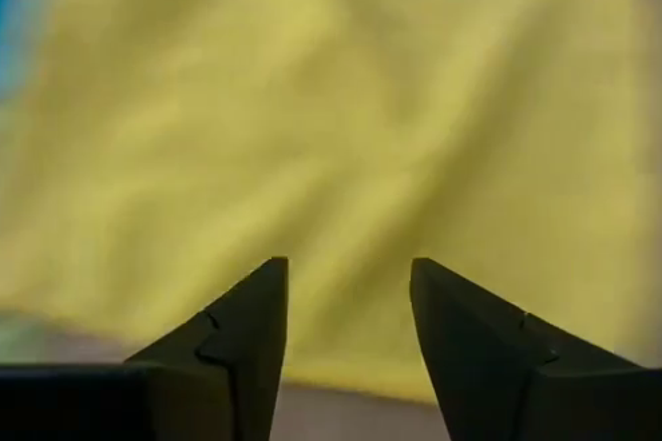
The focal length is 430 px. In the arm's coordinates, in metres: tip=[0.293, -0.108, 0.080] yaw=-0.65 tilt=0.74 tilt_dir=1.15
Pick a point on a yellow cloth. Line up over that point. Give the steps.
Yellow cloth: pixel (351, 115)
Spot straight below the gripper: (382, 317)
Offset right in the picture ~ -0.010 m
Offset up in the picture ~ 0.099 m
Picture right, in the arm's axes = (cos(yaw), sin(yaw)) = (cos(-0.65), sin(-0.65)) = (0.796, -0.605)
Picture up, in the arm's axes = (-sin(yaw), cos(yaw)) = (0.605, 0.796)
Move = offset right * picture right + offset up * picture up = -0.010 * (0.796, -0.605) + 0.099 * (0.605, 0.796) = (0.052, 0.085) m
Target = tip + move = (0.293, -0.108) + (0.052, 0.085) = (0.345, -0.023) m
Length of the move = sqrt(0.052**2 + 0.085**2) = 0.100 m
Lined up before moving (within 0.02 m)? 0.100 >= 0.02, so no
